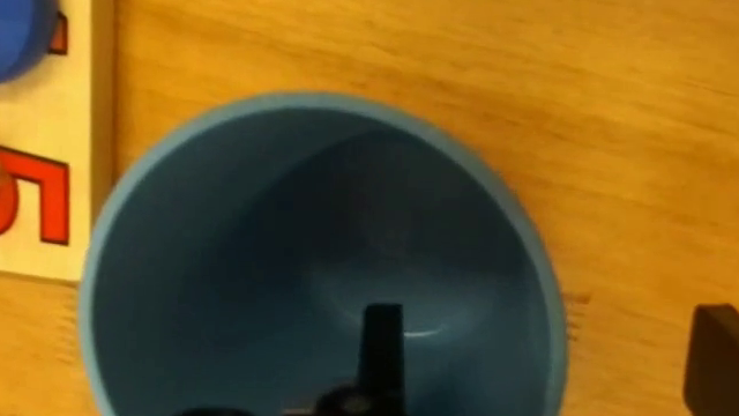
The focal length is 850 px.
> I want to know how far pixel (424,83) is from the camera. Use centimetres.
20.2
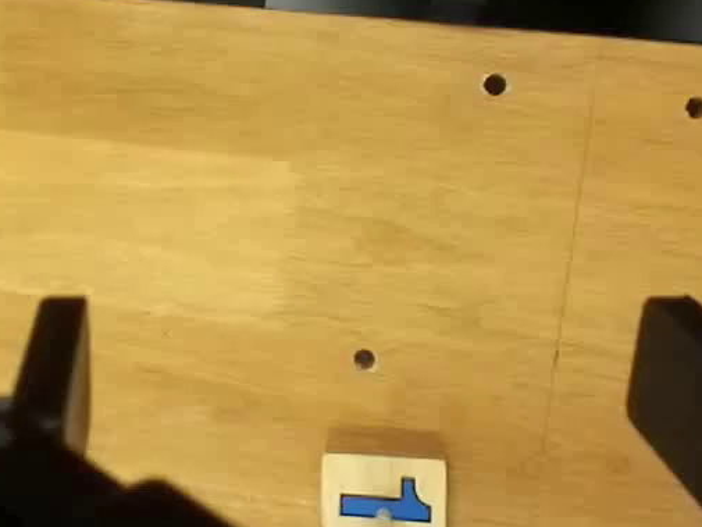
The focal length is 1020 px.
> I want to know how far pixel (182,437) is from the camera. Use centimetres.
47.0
